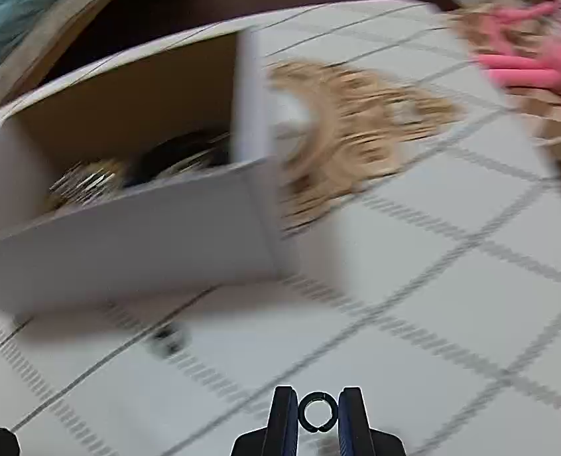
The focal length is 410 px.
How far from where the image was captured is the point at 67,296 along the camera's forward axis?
0.188 m

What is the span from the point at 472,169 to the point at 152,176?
0.177 meters

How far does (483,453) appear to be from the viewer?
12.0cm

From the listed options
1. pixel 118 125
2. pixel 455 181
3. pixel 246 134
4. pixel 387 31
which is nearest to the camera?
pixel 246 134

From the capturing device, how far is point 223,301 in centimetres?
18.4

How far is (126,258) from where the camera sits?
16.8 cm

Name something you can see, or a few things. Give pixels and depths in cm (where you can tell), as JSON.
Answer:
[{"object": "open jewelry box", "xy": [122, 234], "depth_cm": 15.4}, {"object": "small black ring", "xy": [316, 413]}, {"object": "checked tablecloth", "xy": [485, 310], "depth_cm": 15.5}]

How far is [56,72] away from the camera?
1.614 metres

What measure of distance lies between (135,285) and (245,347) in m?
0.062

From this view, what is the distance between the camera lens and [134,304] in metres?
0.193

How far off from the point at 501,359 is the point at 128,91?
0.244 m

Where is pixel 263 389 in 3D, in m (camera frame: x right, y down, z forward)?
(-0.007, 0.064, 0.154)

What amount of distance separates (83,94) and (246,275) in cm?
15.8

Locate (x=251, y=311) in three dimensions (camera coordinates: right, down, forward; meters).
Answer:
(-0.013, 0.037, 0.178)

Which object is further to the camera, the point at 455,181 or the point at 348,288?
the point at 455,181

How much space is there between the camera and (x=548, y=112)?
0.543 metres

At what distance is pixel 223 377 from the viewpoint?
0.528 feet

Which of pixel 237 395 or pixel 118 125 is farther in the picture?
pixel 118 125
